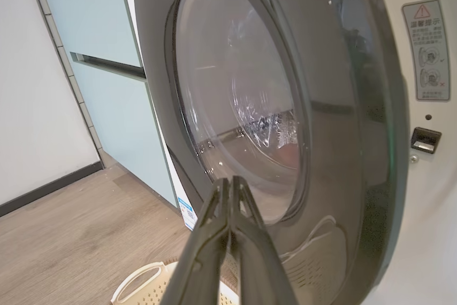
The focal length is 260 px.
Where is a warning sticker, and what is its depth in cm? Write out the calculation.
Pixel: (422, 13)
Opposite edges: (420, 2), (437, 100)
Size in pixels = √((437 - 420)² + (100 - 2)²) = 99 px
Actual size ≈ 8.1 cm
Distance from the camera = focal length × actual size / size in pixels = 260 × 8.1 / 99 = 21.3 cm
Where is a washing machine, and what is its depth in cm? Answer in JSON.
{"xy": [432, 56], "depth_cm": 20.7}
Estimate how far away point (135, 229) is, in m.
0.87
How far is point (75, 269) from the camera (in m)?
0.75
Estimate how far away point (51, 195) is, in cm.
107.5
